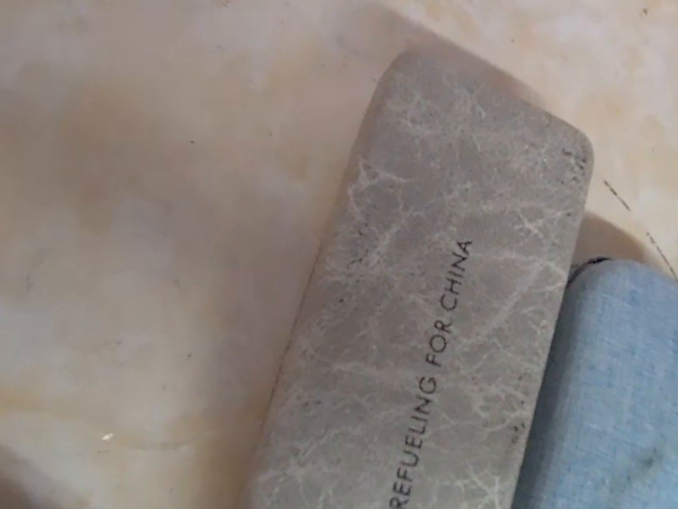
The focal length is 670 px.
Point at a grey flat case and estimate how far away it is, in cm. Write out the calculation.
Location: (394, 400)
Edges: (281, 368), (524, 445)
Apparent size = sqrt((524 - 281)**2 + (445 - 368)**2) = 255 px
Real size ~ 6.5 cm
Distance from the camera = focal length * real size / apparent size = 670 * 6.5 / 255 = 17.1 cm
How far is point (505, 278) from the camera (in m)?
0.179
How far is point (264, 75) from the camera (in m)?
0.198
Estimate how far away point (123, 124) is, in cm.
18.3
